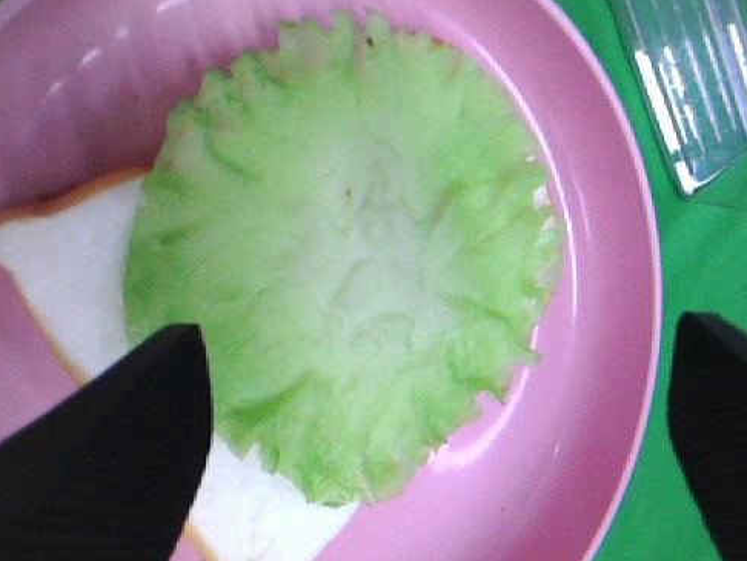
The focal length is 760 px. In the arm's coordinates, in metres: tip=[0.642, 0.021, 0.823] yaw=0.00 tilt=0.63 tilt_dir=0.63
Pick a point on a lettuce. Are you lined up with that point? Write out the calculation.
Lettuce: pixel (338, 314)
Where the gripper would land if lowered straight down: (287, 304)
Gap right in the image: about 0.013 m
Gap up in the image: about -0.004 m
Image right, in the arm's axes = (cos(yaw), sin(yaw)) = (cos(0.00), sin(0.00)) = (1.000, 0.000)
Image up, in the arm's axes = (-sin(yaw), cos(yaw)) = (0.000, 1.000)
Move = gap right * image right + gap up * image up = 0.013 * (1.000, 0.000) + (-0.004) * (0.000, 1.000) = (0.013, -0.004) m
Target = tip + move = (0.642, 0.021) + (0.013, -0.004) = (0.655, 0.017) m
Distance to move = sqrt(0.013^2 + (-0.004)^2) = 0.014 m
Lined up (within 0.02 m)? 0.014 < 0.02, so yes
